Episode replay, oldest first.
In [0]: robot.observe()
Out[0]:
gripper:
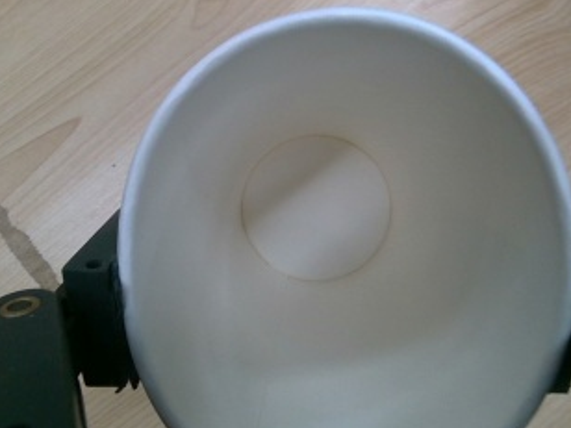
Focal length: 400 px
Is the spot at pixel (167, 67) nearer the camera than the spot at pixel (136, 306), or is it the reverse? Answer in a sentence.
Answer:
The spot at pixel (136, 306) sits closer.
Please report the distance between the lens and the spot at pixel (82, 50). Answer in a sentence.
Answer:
I'd estimate 6.7 inches.
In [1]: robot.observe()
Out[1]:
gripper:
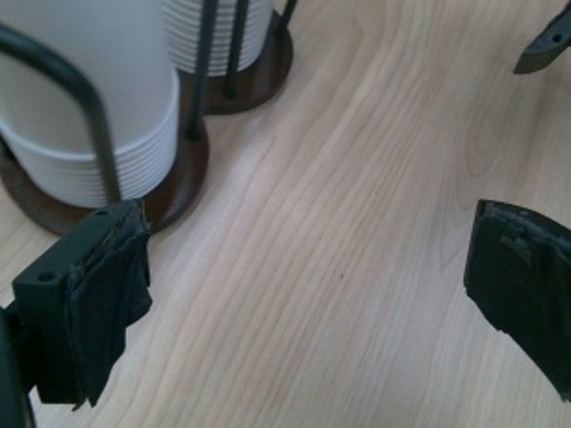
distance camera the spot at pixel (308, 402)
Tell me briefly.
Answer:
7.7 inches.
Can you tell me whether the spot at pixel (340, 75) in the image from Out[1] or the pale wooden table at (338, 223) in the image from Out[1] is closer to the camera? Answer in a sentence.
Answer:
That's the pale wooden table at (338, 223) in the image from Out[1].
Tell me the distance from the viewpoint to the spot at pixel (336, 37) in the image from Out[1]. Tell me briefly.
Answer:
About 11.9 inches from the camera.
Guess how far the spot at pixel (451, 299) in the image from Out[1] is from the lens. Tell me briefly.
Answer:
Approximately 9.5 inches.
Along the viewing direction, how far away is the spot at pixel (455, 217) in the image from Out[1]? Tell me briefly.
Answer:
Depth: 10.4 inches.
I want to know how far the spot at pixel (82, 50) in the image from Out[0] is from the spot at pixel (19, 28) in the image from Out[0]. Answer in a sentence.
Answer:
My estimate is 1.1 inches.
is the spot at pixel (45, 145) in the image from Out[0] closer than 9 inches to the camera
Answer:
Yep
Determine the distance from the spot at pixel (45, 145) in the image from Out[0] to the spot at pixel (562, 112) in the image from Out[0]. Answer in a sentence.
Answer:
My estimate is 9.0 inches.
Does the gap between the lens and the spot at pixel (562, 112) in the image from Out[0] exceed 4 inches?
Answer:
Yep
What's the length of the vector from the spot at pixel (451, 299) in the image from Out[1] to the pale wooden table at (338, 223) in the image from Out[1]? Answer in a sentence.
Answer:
The distance is about 3.1 inches.
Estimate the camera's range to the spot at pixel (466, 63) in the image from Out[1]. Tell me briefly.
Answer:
13.0 inches or so.
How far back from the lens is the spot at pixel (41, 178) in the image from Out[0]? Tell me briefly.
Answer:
6.6 inches.
